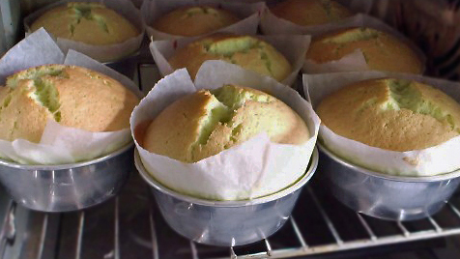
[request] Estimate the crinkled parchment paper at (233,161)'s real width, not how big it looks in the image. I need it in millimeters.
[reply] 94 mm.
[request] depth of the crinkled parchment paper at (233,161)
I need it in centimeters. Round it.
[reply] 38 cm.
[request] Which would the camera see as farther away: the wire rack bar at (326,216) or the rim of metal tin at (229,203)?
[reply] The wire rack bar.
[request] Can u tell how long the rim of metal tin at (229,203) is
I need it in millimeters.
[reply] 89 mm.
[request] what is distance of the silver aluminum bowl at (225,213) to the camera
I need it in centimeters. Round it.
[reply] 39 cm.
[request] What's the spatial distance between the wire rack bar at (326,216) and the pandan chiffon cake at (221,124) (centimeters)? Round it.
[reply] 12 cm.
